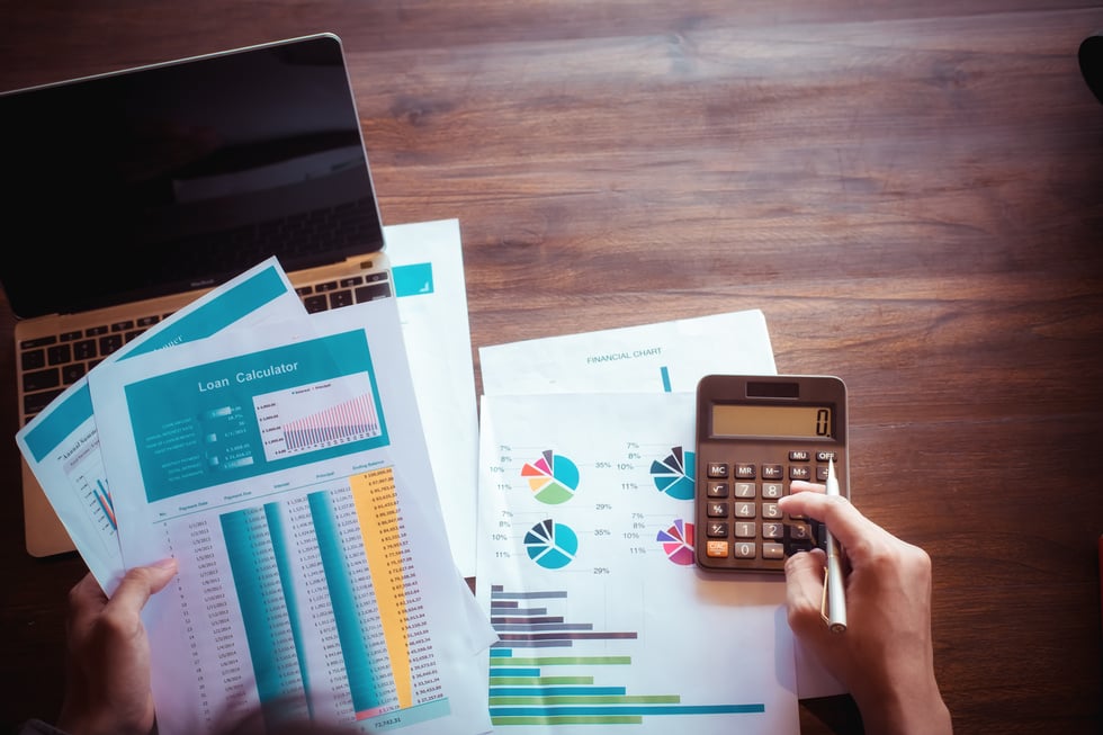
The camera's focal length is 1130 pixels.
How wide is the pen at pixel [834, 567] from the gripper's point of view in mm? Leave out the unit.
8
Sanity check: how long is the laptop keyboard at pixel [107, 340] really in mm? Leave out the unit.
271
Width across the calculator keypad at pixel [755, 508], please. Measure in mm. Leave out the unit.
93
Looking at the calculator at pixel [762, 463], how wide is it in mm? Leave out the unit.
108
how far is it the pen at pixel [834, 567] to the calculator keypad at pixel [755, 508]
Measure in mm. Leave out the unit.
75
